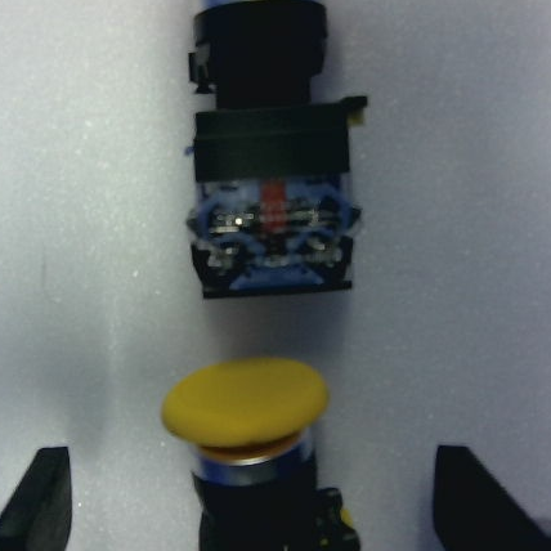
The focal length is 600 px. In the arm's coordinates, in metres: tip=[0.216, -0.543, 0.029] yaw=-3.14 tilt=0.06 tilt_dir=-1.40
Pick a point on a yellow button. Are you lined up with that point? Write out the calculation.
Yellow button: pixel (250, 402)
Spot straight below the gripper: (258, 458)
Offset right in the image: about -0.003 m
Offset up in the image: about 0.024 m
Image right, in the arm's axes = (cos(yaw), sin(yaw)) = (cos(-3.14), sin(-3.14)) = (-1.000, -0.002)
Image up, in the arm's axes = (-sin(yaw), cos(yaw)) = (0.002, -1.000)
Move = offset right * image right + offset up * image up = -0.003 * (-1.000, -0.002) + 0.024 * (0.002, -1.000) = (0.003, -0.024) m
Goal = tip + move = (0.216, -0.543) + (0.003, -0.024) = (0.219, -0.567) m
Distance to move = sqrt(0.003^2 + (-0.024)^2) = 0.024 m
Lined up (within 0.02 m)? 0.024 >= 0.02, so no
